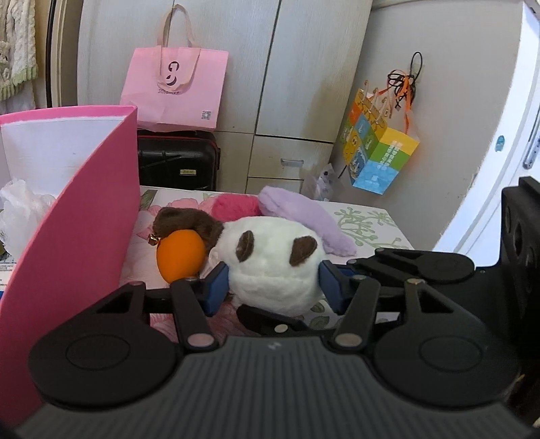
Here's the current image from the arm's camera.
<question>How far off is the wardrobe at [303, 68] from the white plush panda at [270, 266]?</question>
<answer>0.868 metres</answer>
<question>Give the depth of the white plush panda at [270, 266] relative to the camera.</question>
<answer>0.140 metres</answer>
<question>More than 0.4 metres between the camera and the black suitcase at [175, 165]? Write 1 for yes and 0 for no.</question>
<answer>1</answer>
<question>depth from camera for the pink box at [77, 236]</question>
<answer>0.100 metres</answer>
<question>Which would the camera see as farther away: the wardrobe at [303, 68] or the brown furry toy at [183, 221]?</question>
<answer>the wardrobe</answer>
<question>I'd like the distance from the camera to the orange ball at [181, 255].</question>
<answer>0.174 metres</answer>
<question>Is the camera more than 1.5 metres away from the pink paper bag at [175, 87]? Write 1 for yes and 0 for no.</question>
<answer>0</answer>
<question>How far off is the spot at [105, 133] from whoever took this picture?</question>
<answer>0.197 metres</answer>
